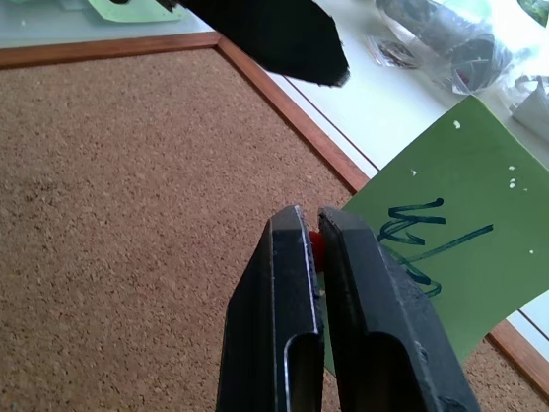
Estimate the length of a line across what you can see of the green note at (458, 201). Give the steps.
Physical size ≈ 5.3 cm
Edge pixels: (413, 141), (532, 298)
Apparent size = √((532 − 413)² + (298 − 141)²) = 197 px
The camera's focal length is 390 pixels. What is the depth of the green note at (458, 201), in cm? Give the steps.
Distance from the camera = focal length × physical size / apparent size = 390 × 5.3 / 197 = 10.5 cm
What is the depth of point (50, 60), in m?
0.233
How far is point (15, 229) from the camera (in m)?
0.160
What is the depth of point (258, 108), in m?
0.263
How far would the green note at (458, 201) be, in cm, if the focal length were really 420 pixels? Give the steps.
Distance from the camera = focal length × physical size / apparent size = 420 × 5.3 / 197 = 11.3 cm
